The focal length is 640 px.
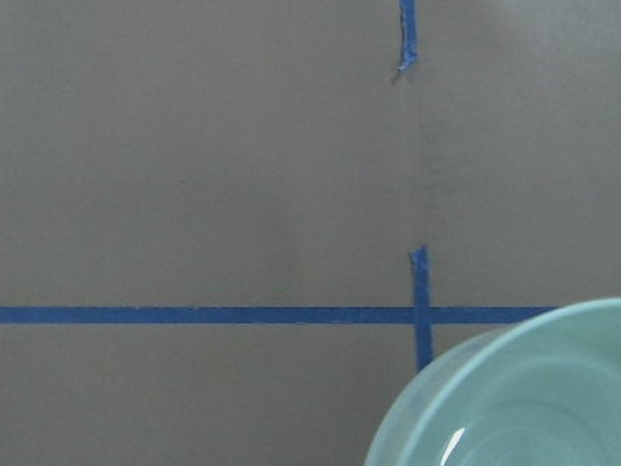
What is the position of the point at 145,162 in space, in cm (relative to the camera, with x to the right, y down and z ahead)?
(-10.4, -4.5, 40.5)

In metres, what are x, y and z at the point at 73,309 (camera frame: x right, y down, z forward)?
(-0.143, 0.046, 0.388)

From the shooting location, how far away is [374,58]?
1.347ft

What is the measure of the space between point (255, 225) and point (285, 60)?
0.111 m

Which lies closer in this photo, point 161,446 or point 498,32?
point 161,446

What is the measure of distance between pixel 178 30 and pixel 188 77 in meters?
0.035

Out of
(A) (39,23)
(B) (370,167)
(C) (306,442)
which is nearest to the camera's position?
(C) (306,442)

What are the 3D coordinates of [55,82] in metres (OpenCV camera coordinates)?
(-0.168, -0.099, 0.417)

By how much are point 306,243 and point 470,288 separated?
10.2cm

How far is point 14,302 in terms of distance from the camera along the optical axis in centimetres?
39.1

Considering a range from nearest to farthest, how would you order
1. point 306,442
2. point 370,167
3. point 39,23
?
point 306,442, point 370,167, point 39,23

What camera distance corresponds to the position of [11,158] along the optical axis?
1.342 ft

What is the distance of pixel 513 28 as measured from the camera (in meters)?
0.410

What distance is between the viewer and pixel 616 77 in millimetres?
400

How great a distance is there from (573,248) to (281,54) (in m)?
0.220

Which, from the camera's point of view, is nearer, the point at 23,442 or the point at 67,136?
the point at 23,442

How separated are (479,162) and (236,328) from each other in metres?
0.180

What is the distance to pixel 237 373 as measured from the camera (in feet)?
1.237

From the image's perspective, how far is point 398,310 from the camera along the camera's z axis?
0.378 metres

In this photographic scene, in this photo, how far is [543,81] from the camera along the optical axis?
0.402 metres

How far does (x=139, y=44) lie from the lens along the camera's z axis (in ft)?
1.377

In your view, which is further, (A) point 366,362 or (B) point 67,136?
(B) point 67,136

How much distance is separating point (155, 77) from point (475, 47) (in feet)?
0.687
